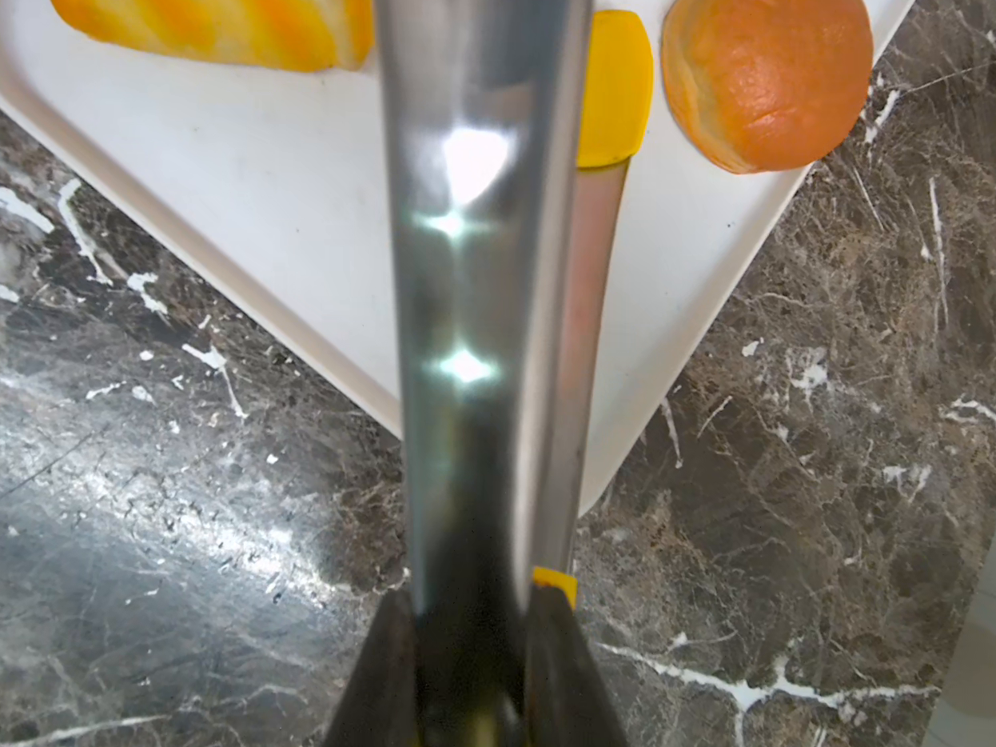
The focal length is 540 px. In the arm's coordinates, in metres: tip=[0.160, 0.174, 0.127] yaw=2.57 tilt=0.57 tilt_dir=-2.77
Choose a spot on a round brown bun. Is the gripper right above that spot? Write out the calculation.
Round brown bun: at (767, 27)
Where the gripper would land: (368, 450)
Gap right in the image ≈ 0.152 m
Gap up in the image ≈ 0.158 m
Image right, in the arm's axes = (cos(yaw), sin(yaw)) = (cos(2.57), sin(2.57)) = (-0.841, 0.541)
Image up, in the arm's axes = (-sin(yaw), cos(yaw)) = (-0.541, -0.841)
Move = gap right × image right + gap up × image up = 0.152 × (-0.841, 0.541) + 0.158 × (-0.541, -0.841) = (-0.213, -0.051) m
Target = tip + move = (0.160, 0.174) + (-0.213, -0.051) = (-0.053, 0.123) m
Distance to move = √((-0.213)² + (-0.051)²) = 0.219 m
Lined up (within 0.02 m)? 0.219 ≥ 0.02, so no
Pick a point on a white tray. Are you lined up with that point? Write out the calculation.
White tray: at (234, 157)
Where the gripper would land: (368, 450)
Gap right in the image ≈ -0.047 m
Gap up in the image ≈ 0.098 m
Image right, in the arm's axes = (cos(yaw), sin(yaw)) = (cos(2.57), sin(2.57)) = (-0.841, 0.541)
Image up, in the arm's axes = (-sin(yaw), cos(yaw)) = (-0.541, -0.841)
Move = gap right × image right + gap up × image up = -0.047 × (-0.841, 0.541) + 0.098 × (-0.541, -0.841) = (-0.013, -0.108) m
Target = tip + move = (0.160, 0.174) + (-0.013, -0.108) = (0.147, 0.066) m
Distance to move = √((-0.013)² + (-0.108)²) = 0.109 m
Lined up (within 0.02 m)? 0.109 ≥ 0.02, so no
